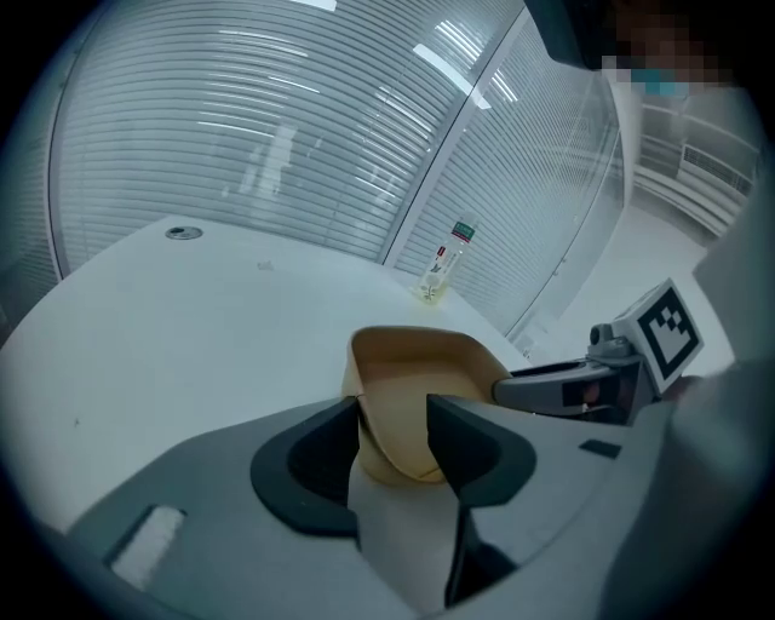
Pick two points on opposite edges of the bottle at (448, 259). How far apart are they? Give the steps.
True size: about 19.7 cm
Opposite edges: (423, 299), (476, 215)
Apparent size = sqrt((476 - 423)^2 + (299 - 215)^2) = 99 px
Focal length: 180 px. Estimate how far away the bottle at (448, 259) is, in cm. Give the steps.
Depth = focal length * true size / apparent size = 180 * 19.7 / 99 = 35.8 cm
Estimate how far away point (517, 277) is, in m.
0.819
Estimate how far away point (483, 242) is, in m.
0.612
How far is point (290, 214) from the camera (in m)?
0.352
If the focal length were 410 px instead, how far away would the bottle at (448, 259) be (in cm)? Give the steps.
Depth = focal length * true size / apparent size = 410 * 19.7 / 99 = 81.6 cm
